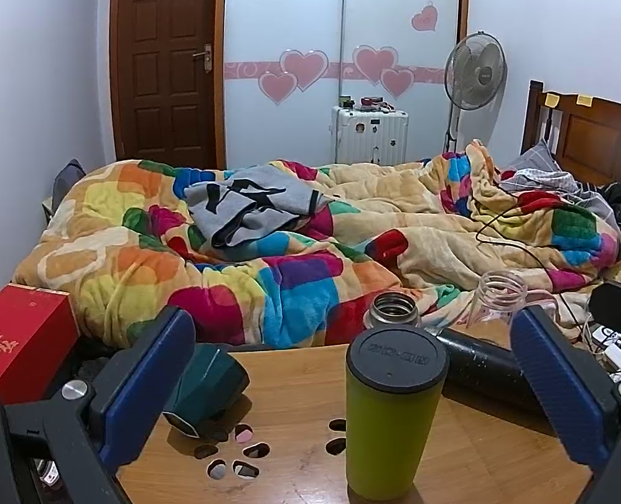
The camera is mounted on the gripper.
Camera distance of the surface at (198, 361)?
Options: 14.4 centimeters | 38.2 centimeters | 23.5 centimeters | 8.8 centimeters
38.2 centimeters
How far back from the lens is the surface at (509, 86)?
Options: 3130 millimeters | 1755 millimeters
1755 millimeters
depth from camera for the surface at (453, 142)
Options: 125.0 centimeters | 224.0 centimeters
224.0 centimeters
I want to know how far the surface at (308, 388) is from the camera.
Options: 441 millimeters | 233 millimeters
441 millimeters
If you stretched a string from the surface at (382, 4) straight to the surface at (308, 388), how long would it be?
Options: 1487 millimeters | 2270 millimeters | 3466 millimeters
2270 millimeters
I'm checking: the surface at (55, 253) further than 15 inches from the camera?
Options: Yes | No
Yes
